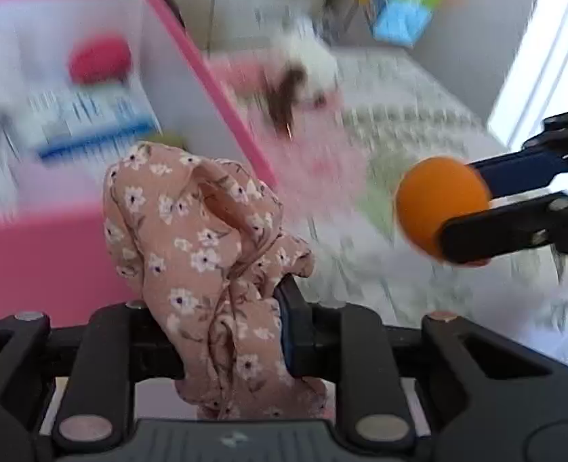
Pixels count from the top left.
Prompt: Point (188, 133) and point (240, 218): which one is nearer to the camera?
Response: point (240, 218)

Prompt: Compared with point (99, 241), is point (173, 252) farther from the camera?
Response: no

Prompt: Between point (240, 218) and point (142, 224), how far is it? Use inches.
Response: 1 in

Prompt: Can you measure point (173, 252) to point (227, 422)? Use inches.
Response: 2 in

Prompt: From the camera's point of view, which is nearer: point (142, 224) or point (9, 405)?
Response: point (9, 405)

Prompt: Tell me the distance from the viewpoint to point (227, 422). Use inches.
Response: 3 in

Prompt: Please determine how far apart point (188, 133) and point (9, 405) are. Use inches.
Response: 12 in

